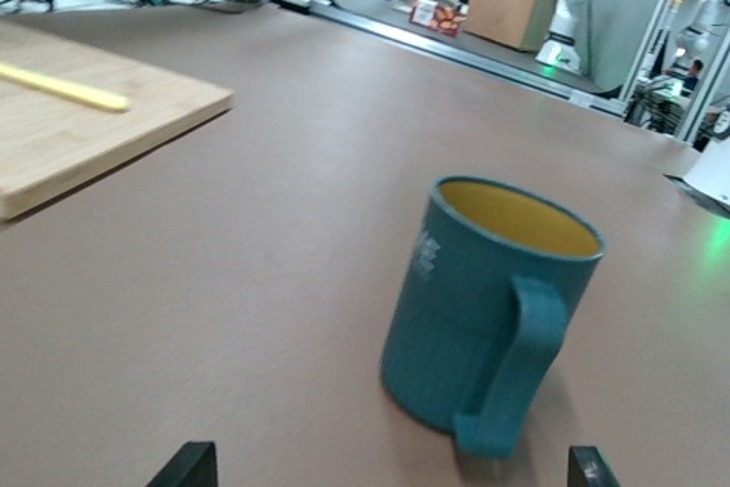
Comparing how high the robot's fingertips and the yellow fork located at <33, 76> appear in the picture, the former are lower.
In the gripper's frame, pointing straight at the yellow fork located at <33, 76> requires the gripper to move up.
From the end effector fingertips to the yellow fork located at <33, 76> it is 44 cm.
